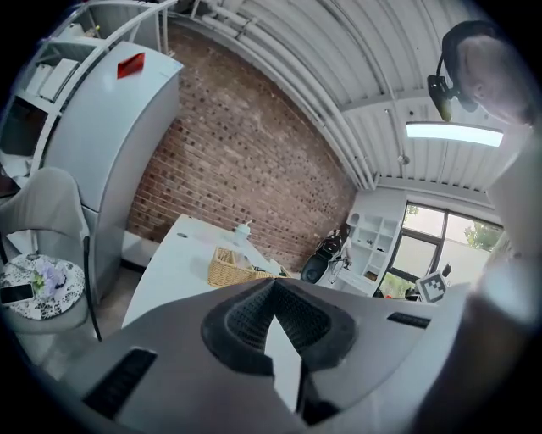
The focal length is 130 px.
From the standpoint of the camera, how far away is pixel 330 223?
238.7 centimetres

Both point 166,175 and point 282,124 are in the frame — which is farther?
point 282,124

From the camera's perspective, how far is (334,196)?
2.277 meters

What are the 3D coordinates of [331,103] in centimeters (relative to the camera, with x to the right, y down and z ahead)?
(68.8, -131.9, 115.5)

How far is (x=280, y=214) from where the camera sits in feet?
5.446

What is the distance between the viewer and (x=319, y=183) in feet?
6.432

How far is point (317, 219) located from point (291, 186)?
2.634 feet

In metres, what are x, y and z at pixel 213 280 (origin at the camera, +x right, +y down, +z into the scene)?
(-0.185, 0.205, 0.351)

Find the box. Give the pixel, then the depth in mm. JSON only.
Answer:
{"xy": [230, 268], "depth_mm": 366}

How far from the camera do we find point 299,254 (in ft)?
6.757

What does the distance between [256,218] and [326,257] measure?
1110 mm

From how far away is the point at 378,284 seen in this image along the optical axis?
1664 mm

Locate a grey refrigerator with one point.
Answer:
(102, 143)

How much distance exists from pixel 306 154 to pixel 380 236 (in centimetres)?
201.2

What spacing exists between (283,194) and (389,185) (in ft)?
8.152

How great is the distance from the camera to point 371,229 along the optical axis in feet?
6.998

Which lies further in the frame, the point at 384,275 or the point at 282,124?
the point at 384,275

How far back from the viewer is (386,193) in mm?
2273

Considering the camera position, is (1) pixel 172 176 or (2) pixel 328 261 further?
(2) pixel 328 261
